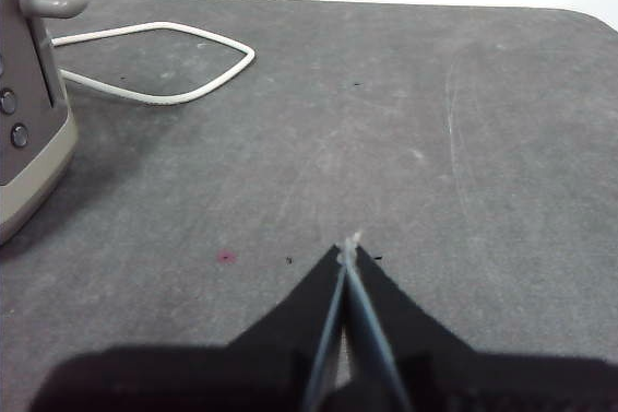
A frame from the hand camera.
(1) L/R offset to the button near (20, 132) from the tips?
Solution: It comes to 182 mm to the left.
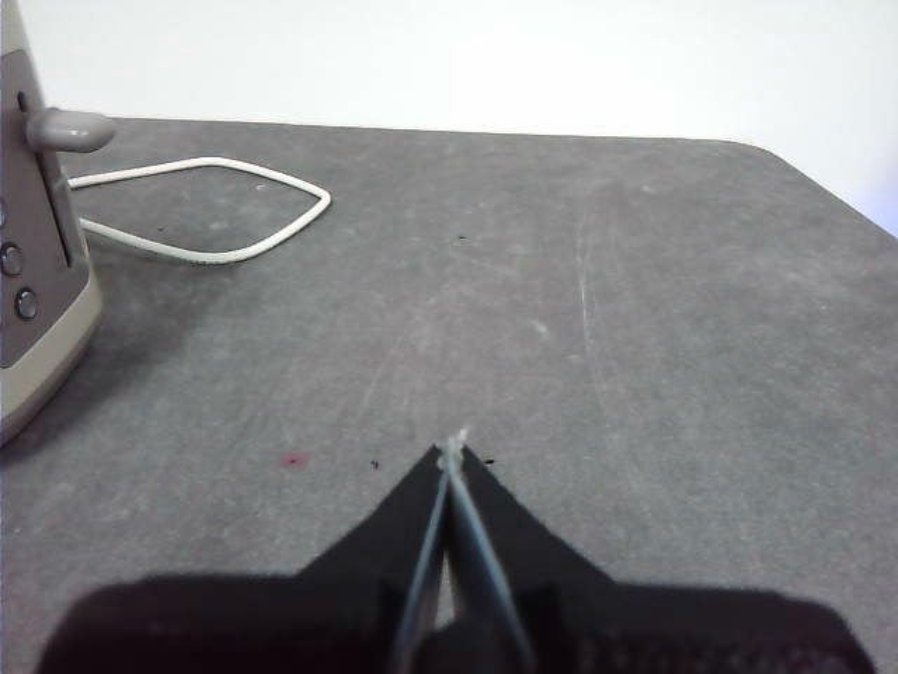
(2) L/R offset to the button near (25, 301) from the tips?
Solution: It comes to 181 mm to the left.
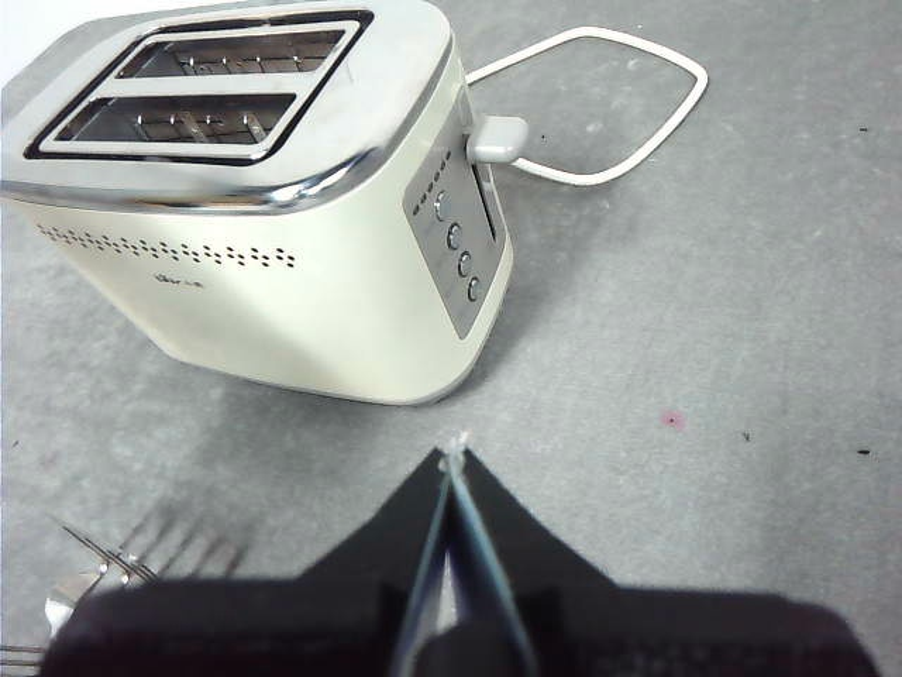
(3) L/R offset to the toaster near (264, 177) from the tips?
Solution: It comes to 79 mm to the left.
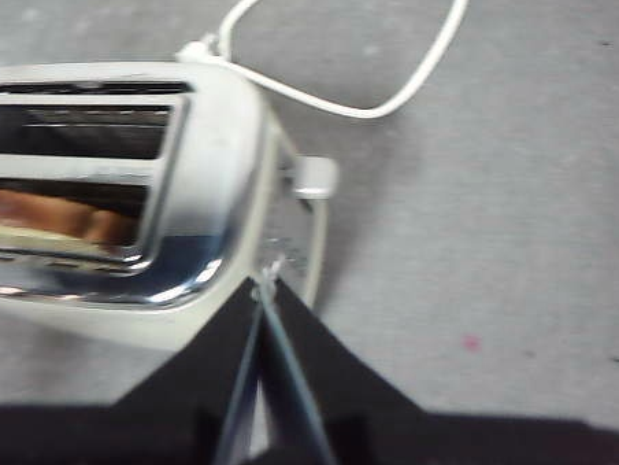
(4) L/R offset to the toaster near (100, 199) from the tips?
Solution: It comes to 101 mm to the left.
